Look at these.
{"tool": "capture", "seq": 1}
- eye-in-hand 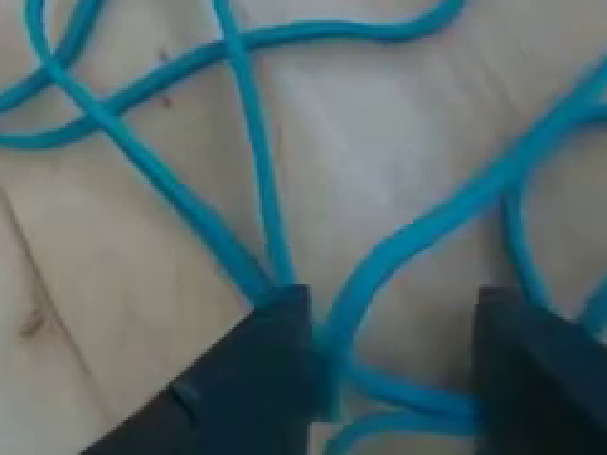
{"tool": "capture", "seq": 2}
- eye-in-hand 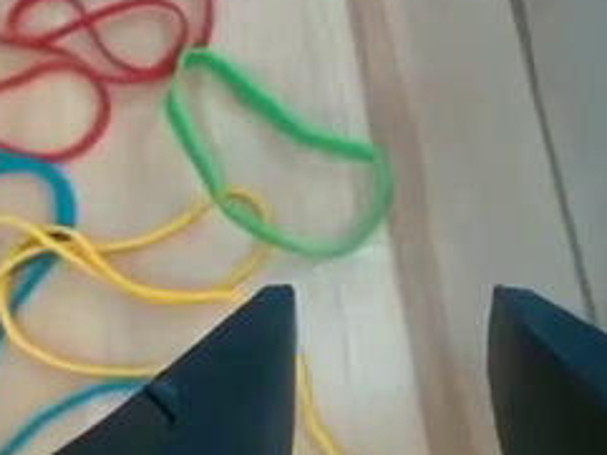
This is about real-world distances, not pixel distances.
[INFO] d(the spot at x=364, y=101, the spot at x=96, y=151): 7.7 centimeters.
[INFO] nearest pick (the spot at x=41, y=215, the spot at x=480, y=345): The spot at x=480, y=345.
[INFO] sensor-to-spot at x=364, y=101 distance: 22.2 centimeters.
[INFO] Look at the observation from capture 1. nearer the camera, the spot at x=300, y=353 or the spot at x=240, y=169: The spot at x=300, y=353.
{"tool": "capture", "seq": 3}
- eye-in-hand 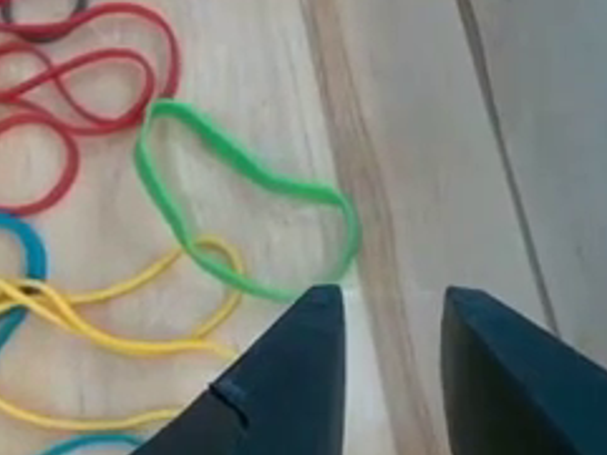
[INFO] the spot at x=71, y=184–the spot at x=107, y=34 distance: 4.7 centimeters.
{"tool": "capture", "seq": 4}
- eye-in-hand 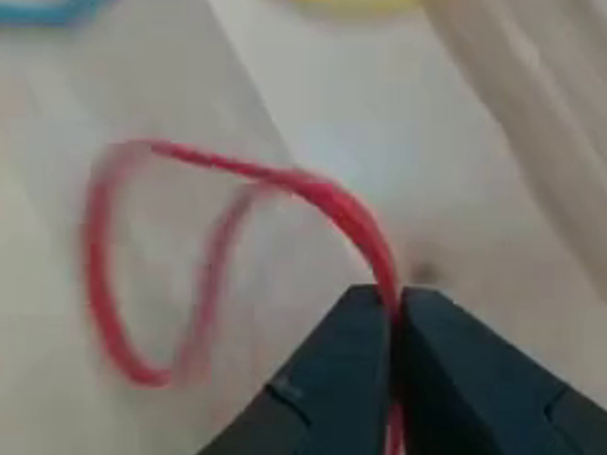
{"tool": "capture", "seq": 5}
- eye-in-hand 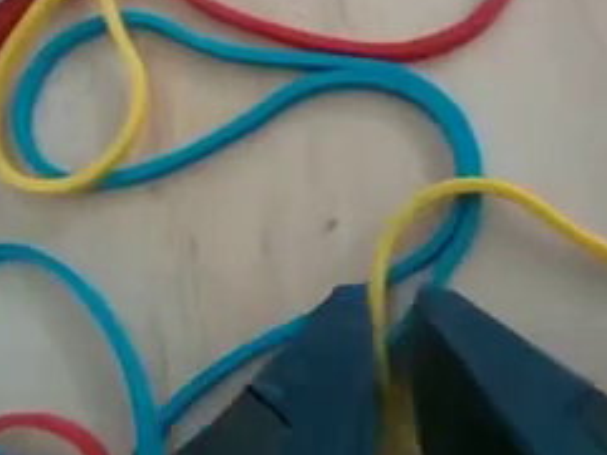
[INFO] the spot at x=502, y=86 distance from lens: 11.5 centimeters.
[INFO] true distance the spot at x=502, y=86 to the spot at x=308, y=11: 3.2 centimeters.
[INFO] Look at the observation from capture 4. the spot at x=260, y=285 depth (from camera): 13.8 centimeters.
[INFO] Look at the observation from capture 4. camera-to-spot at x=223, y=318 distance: 13.9 centimeters.
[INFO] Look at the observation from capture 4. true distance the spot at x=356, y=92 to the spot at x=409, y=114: 1.0 centimeters.
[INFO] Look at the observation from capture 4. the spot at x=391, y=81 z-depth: 13.6 centimeters.
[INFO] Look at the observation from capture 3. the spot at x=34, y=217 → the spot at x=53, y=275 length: 1.9 centimeters.
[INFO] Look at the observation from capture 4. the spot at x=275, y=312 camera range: 13.7 centimeters.
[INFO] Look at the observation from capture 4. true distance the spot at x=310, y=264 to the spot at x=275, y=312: 1.0 centimeters.
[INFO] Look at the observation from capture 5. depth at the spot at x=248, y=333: 11.5 centimeters.
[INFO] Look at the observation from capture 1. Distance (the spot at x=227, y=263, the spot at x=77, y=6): 4.3 centimeters.
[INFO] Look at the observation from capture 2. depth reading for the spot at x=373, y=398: 20.6 centimeters.
